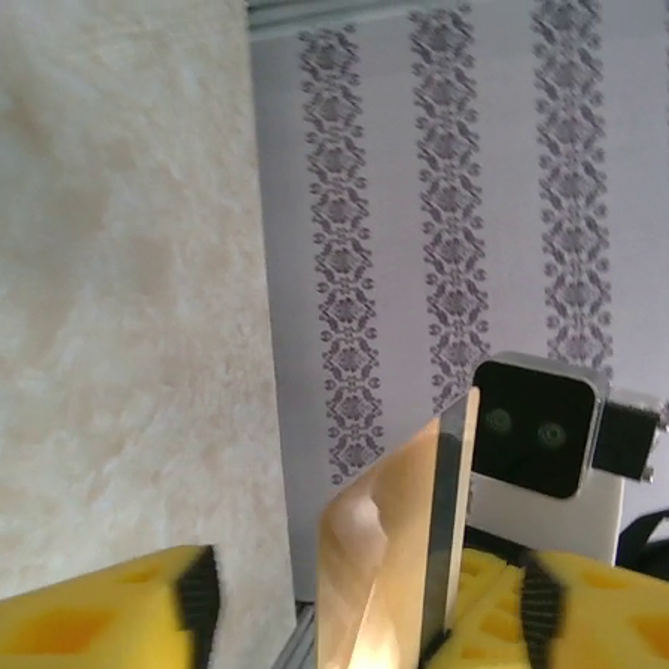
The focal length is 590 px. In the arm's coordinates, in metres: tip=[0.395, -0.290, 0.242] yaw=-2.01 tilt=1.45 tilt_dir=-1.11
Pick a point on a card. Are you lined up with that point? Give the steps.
Card: pixel (391, 583)
Spot straight below the gripper: (370, 576)
Gap right in the image ≈ 0.007 m
Gap up in the image ≈ 0.000 m
Image right, in the arm's axes = (cos(yaw), sin(yaw)) = (cos(-2.01), sin(-2.01)) = (-0.425, -0.905)
Image up, in the arm's axes = (-sin(yaw), cos(yaw)) = (0.905, -0.425)
Move = gap right × image right + gap up × image up = 0.007 × (-0.425, -0.905) + 0.000 × (0.905, -0.425) = (-0.003, -0.006) m
Target = tip + move = (0.395, -0.290) + (-0.003, -0.006) = (0.392, -0.296) m
Length of the move = √((-0.003)² + (-0.006)²) = 0.007 m
Lined up (within 0.02 m)? 0.007 < 0.02, so yes
